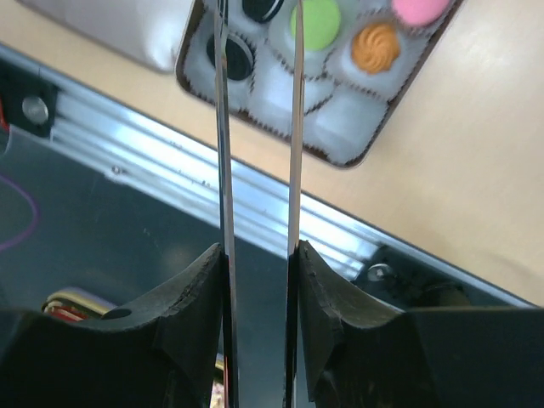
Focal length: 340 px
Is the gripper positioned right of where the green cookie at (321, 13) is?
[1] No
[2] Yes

[1] No

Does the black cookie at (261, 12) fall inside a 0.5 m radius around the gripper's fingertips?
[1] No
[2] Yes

[2] Yes

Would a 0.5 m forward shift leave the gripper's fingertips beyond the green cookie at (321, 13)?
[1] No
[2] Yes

[2] Yes

